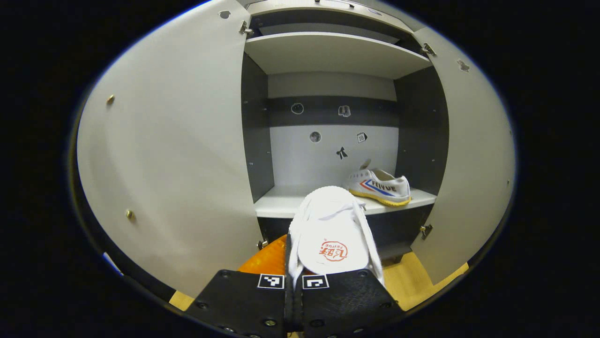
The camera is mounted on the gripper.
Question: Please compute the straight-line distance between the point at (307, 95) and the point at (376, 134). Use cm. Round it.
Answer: Around 27cm, point to point.

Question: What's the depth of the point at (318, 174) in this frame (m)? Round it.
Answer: Roughly 0.51m from the viewpoint.

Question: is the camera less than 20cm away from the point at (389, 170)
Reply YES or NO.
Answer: NO

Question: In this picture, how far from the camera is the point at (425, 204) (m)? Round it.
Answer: I'd estimate 0.25m.

